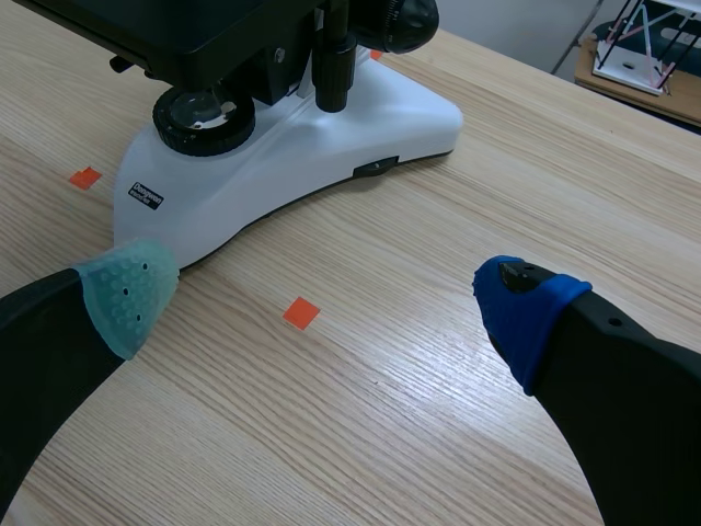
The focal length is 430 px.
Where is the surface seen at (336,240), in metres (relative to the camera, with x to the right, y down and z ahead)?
(-0.016, -0.016, 0.335)

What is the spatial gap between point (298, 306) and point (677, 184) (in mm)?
374

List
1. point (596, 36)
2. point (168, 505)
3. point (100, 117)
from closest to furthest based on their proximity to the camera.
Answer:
point (168, 505) → point (100, 117) → point (596, 36)

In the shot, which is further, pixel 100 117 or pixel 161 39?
pixel 100 117

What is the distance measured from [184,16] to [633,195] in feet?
1.298

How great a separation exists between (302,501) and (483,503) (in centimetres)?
10.5

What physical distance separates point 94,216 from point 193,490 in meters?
0.215

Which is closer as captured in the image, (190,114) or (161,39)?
(161,39)

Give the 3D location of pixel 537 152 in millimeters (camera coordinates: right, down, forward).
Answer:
(171, -103, 406)

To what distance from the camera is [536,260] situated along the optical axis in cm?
34.3

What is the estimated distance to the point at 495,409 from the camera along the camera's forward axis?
0.912 feet

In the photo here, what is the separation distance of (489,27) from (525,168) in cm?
111.2

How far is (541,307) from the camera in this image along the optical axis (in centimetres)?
9.3

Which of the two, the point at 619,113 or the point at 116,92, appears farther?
the point at 619,113

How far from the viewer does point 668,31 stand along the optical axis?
38.24 inches

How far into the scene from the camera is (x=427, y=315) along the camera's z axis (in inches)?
12.17

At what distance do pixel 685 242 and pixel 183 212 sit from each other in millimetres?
406

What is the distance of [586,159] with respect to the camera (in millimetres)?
409

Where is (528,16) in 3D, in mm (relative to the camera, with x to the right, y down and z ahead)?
(505, -721, 1251)

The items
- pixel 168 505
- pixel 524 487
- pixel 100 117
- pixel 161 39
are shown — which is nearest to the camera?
pixel 161 39

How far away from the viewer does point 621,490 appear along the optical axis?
7.4 centimetres

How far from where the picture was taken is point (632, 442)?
2.81 inches

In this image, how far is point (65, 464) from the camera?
23.9 centimetres
